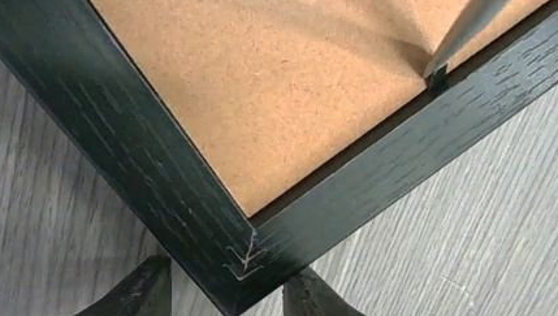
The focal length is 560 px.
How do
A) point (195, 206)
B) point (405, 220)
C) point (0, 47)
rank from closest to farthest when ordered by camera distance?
point (0, 47), point (195, 206), point (405, 220)

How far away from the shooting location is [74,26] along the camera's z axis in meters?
0.103

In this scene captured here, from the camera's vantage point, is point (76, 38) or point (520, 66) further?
point (520, 66)

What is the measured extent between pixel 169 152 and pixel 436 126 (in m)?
0.062

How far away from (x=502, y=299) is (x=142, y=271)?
13.8cm

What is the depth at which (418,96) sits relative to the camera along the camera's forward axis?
134 mm

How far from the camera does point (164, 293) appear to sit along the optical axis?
132mm

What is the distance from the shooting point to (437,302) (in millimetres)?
192

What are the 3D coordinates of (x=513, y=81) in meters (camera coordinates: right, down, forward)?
(0.054, -0.018, 0.137)

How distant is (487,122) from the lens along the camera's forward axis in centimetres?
13.8

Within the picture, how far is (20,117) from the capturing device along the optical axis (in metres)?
0.121

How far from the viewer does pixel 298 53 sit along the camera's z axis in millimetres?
125

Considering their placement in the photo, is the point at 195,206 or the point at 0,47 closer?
the point at 0,47

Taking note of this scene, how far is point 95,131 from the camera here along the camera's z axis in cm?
11.0

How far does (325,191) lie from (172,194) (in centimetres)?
3.5

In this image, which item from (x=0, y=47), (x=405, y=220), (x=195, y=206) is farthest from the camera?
(x=405, y=220)

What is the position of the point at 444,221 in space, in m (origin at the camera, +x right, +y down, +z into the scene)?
(0.051, 0.020, 0.179)

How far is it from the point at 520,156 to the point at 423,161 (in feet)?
0.200

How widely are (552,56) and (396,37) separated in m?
0.039

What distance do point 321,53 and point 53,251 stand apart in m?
0.080

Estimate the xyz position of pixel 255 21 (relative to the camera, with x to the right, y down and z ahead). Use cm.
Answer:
(-0.5, -2.8, 12.1)

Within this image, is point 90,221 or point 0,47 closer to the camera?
point 0,47

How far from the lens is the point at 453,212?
0.588 ft
